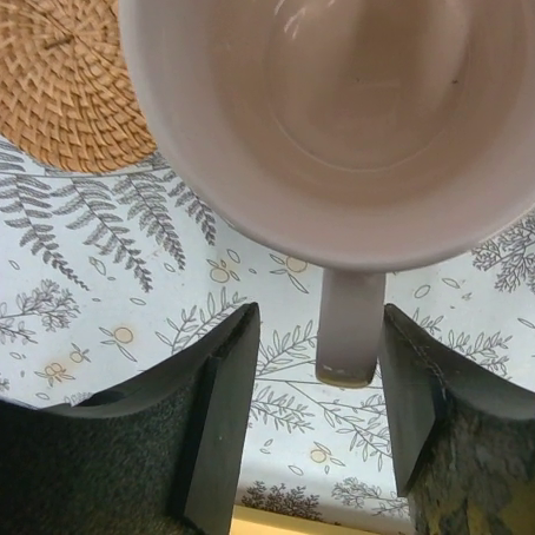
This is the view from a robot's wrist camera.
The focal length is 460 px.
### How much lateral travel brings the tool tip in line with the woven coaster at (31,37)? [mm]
Probably 107 mm left.

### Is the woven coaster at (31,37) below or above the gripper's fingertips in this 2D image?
The woven coaster at (31,37) appears above the gripper's fingertips in the 2D image.

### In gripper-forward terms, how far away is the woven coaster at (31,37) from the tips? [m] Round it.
That'd be 0.09 m.

